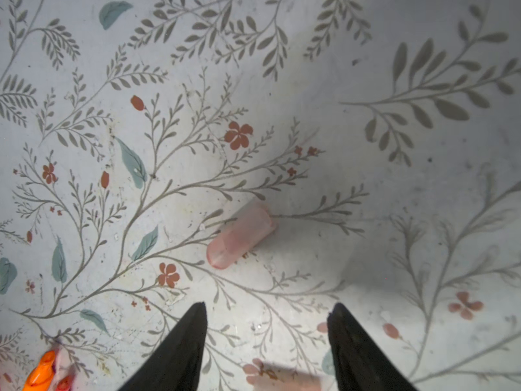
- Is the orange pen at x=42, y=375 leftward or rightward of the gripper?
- That's left.
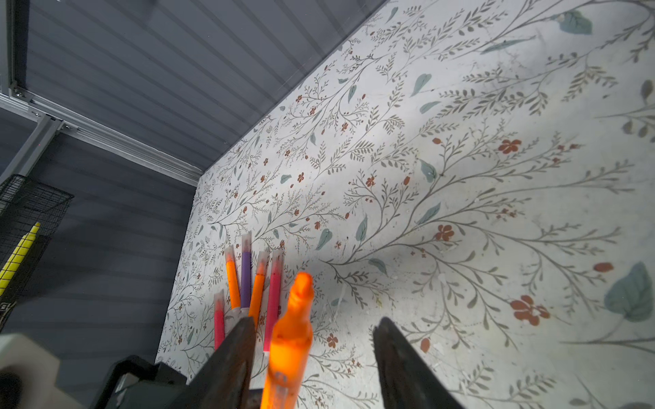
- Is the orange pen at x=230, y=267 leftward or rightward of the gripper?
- That's left.
